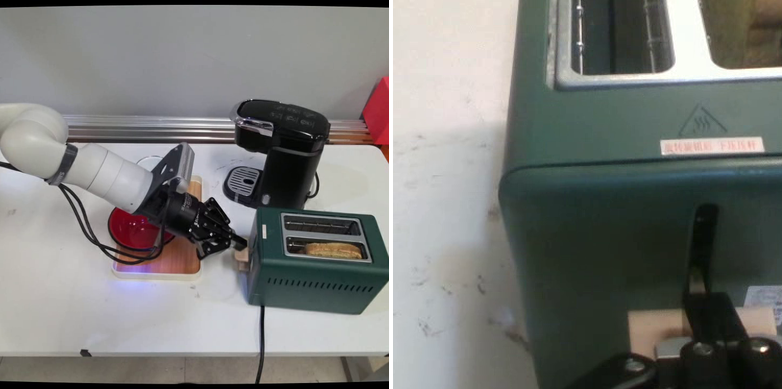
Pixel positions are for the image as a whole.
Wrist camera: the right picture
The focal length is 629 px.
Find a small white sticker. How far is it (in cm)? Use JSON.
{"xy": [712, 145], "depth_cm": 18.8}
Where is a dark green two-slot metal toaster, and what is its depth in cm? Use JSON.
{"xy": [698, 173], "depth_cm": 18.4}
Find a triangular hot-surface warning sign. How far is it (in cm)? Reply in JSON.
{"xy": [708, 118], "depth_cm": 19.5}
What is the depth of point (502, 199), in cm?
19.1
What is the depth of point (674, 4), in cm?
23.7
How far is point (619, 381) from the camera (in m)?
0.132
